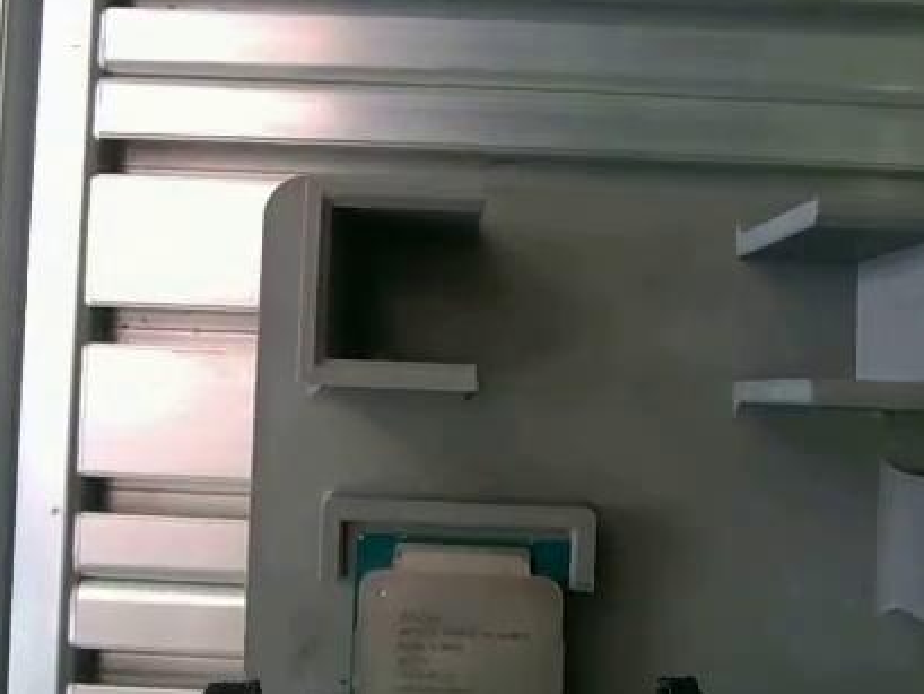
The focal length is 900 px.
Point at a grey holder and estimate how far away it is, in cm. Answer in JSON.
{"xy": [920, 267], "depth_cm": 17.7}
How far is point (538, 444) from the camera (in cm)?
20.1
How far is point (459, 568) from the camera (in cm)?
18.9
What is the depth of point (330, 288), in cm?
16.8
